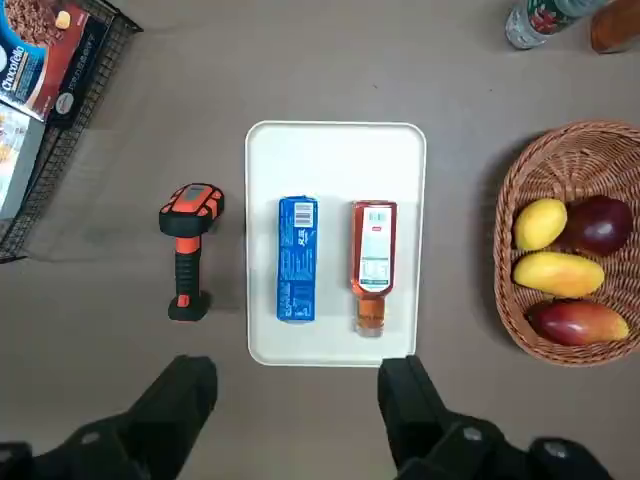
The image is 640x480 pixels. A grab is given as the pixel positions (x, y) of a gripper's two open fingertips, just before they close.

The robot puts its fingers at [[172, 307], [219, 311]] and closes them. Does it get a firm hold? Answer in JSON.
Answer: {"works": false, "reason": "off_balance"}

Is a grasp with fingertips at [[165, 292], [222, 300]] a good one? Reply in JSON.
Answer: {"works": false, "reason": "off_balance"}

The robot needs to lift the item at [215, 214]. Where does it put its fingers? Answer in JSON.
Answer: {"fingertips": [[165, 252], [215, 254]]}

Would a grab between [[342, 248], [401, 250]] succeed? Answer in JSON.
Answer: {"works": true}

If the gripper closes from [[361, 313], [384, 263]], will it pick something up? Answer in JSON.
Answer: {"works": false, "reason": "too_narrow"}

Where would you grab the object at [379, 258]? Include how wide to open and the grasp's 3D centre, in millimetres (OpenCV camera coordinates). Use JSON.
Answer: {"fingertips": [[343, 273], [397, 275]], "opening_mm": 80, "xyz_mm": [70, 45, 571]}

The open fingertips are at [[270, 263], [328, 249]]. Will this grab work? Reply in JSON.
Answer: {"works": true}

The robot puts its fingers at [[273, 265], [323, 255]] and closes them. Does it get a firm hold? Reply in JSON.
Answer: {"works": true}

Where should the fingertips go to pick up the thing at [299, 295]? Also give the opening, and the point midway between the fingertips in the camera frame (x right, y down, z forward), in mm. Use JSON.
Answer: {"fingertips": [[274, 256], [324, 258]], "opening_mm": 74, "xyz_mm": [-35, 20, 573]}

